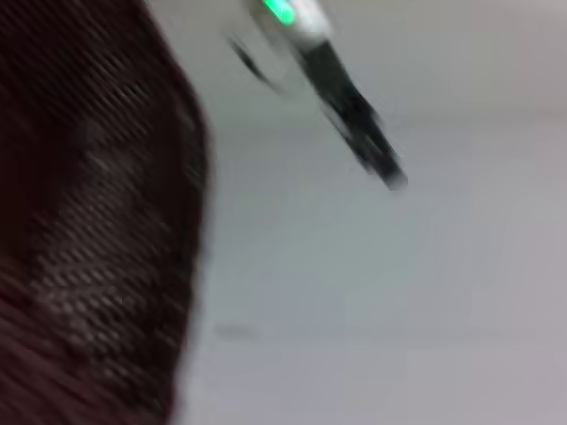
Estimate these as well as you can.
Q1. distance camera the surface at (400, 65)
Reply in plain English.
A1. Seen from the camera, the surface at (400, 65) lies at a depth of 92 cm.

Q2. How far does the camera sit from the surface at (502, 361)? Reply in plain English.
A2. The range from the camera to the surface at (502, 361) is 57 cm.

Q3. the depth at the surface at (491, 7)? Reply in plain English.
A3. The surface at (491, 7) has a depth from the camera of 84 cm.

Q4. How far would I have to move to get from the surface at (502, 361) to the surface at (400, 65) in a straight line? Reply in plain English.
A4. distance from the surface at (502, 361) to the surface at (400, 65) is roughly 50 cm

